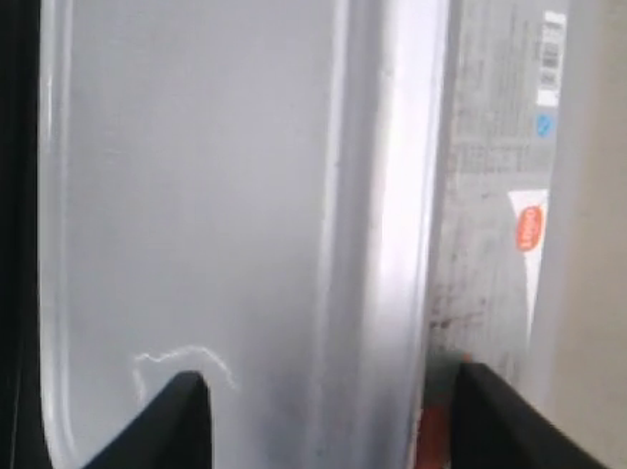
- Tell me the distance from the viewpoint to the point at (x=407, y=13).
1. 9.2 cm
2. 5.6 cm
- 1. 9.2 cm
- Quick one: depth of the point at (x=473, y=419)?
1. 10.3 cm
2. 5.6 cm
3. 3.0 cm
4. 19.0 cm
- 1. 10.3 cm
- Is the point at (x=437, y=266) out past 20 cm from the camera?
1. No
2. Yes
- 1. No
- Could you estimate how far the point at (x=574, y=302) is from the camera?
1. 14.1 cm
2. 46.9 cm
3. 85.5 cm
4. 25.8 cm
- 1. 14.1 cm
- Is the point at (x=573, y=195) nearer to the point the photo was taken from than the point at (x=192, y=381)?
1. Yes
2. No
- 2. No
